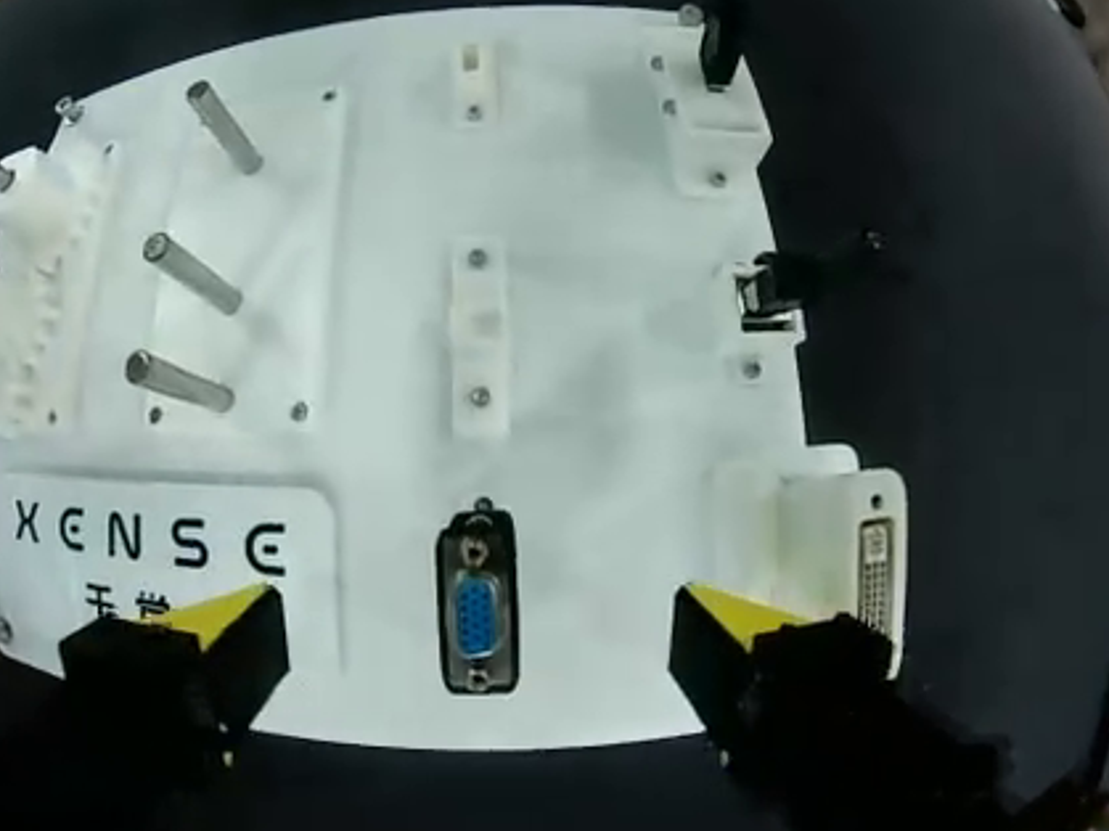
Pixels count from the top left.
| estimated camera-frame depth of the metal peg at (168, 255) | 0.12 m |
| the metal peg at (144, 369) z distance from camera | 0.11 m |
